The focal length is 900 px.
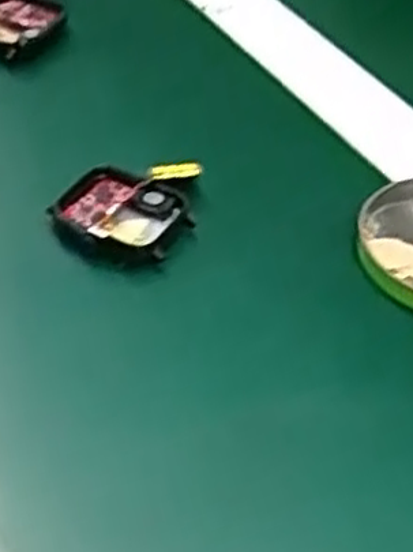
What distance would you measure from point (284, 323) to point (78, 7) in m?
0.215

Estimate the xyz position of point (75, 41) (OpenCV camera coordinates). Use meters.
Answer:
(-0.062, -0.110, 0.427)

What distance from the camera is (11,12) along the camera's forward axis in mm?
414

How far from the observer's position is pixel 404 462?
0.880 ft

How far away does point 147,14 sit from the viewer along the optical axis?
453 millimetres

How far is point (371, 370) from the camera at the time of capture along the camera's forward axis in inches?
11.73

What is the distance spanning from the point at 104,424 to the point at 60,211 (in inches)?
3.31

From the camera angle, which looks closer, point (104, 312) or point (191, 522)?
point (191, 522)

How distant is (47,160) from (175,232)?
8.0 centimetres

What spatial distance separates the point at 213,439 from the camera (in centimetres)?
27.6

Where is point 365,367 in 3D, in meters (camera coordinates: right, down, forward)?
(0.051, 0.030, 0.299)

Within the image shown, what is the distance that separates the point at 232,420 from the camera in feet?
0.913

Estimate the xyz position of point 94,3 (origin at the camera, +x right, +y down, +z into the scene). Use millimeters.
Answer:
(-56, -134, 449)

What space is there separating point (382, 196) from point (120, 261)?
0.104m

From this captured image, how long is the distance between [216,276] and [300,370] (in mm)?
47

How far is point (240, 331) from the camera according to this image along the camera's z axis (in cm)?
30.1

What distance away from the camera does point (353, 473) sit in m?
0.263

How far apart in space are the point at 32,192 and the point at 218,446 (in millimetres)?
145

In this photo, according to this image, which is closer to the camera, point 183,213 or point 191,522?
point 191,522

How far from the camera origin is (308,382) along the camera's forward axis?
0.951ft
